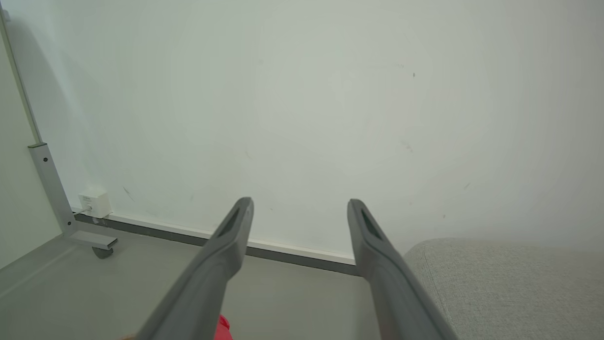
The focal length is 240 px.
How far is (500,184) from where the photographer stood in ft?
1.857

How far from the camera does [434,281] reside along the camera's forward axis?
0.327 metres

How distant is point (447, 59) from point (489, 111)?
148 millimetres

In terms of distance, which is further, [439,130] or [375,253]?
[439,130]

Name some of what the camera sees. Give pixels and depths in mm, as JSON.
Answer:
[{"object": "seat", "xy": [519, 289], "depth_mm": 275}]

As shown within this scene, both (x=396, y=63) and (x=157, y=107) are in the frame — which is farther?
(x=157, y=107)

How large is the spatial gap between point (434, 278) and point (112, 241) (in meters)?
0.893

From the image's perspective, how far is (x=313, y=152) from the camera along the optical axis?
643 millimetres

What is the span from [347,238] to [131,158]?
743 millimetres

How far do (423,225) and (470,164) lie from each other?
7.68 inches

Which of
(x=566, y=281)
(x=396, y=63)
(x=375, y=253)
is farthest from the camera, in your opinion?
(x=396, y=63)

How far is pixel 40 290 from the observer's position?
0.630 m

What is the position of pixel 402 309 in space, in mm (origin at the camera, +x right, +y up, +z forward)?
(26, -36, 59)

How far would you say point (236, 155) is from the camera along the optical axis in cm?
69.5

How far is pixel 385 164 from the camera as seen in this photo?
0.613 m

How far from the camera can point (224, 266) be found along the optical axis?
7.7 cm

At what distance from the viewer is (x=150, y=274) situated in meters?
0.719

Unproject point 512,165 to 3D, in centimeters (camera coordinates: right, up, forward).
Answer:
(49.4, 1.1, 54.6)
